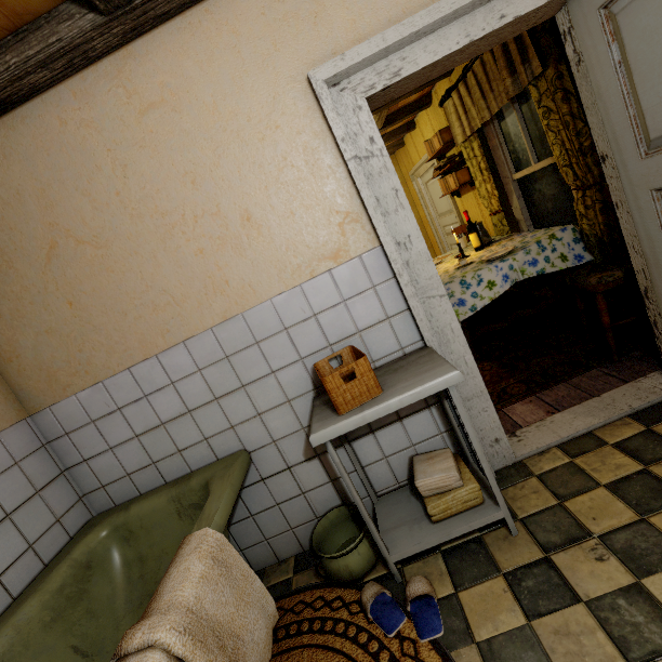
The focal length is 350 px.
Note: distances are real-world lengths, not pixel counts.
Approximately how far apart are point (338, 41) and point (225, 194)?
876 mm

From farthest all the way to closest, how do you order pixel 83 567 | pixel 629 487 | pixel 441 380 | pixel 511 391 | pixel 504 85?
pixel 504 85 → pixel 511 391 → pixel 83 567 → pixel 629 487 → pixel 441 380

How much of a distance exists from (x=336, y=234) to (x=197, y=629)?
1617 mm

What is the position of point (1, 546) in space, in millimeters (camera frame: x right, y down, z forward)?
(-1497, 980, 1578)

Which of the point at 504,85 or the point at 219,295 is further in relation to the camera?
the point at 504,85

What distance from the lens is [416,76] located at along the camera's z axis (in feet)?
5.53

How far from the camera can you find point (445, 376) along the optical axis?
1436 mm

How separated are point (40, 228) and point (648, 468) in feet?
10.4

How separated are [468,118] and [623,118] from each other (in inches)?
92.4

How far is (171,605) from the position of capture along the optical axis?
1.05 metres

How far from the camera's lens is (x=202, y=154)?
1.69m

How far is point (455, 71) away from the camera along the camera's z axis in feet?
12.7

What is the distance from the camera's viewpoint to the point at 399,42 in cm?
156

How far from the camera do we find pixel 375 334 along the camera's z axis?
1872 mm

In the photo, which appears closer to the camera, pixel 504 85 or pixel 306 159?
pixel 306 159

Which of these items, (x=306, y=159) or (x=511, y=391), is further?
(x=511, y=391)

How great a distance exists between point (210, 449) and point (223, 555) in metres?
0.77

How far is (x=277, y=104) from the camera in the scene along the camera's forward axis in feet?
5.40

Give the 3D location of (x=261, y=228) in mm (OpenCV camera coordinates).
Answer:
(-356, -522, 1758)

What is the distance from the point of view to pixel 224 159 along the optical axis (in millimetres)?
1693

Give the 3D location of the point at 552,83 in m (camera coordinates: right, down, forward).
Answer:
(1.60, -1.79, 2.49)

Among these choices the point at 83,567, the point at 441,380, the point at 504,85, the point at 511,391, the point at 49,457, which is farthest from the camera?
the point at 504,85

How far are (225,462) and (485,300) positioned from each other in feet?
7.90
